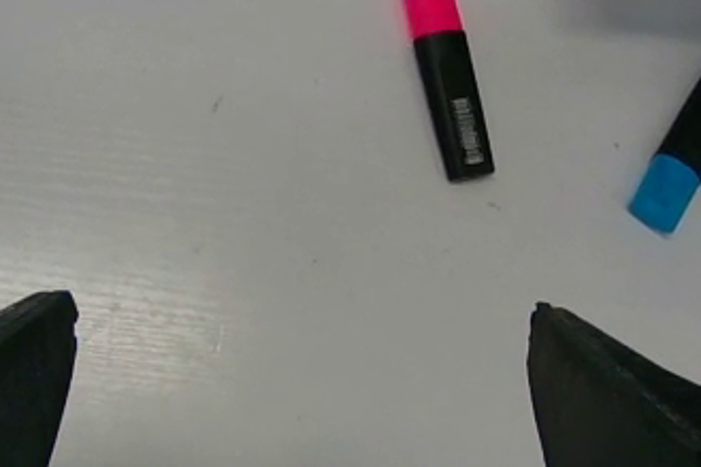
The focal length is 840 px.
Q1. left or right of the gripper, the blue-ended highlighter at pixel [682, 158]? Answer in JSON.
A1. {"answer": "right"}

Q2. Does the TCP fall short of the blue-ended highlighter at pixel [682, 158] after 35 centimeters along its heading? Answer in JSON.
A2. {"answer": false}

